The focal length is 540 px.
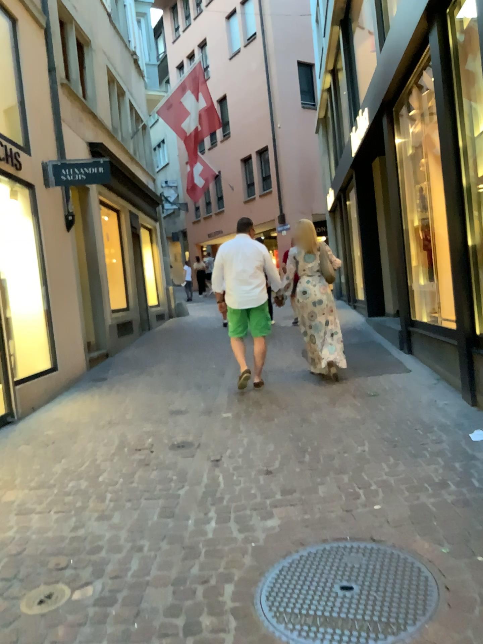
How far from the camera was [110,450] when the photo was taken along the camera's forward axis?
4.06 metres

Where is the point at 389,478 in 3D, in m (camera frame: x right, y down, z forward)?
(0.84, 0.92, 3.05)

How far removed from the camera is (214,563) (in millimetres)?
2420

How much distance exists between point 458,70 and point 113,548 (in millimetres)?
4046

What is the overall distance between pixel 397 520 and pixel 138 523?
4.38 ft

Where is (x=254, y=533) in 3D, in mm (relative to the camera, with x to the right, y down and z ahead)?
(67, 1068, 2641)

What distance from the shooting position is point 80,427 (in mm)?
4688

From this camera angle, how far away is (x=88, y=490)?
335 cm

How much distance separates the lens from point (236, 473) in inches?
135

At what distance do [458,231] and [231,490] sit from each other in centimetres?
253

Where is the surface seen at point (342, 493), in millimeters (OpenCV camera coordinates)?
(555, 971, 2943)

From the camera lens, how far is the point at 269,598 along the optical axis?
2.10 m

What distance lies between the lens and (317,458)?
11.5ft

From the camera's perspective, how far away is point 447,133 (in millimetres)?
4109

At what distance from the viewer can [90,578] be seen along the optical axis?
2.40 metres

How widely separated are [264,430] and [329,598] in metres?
2.18
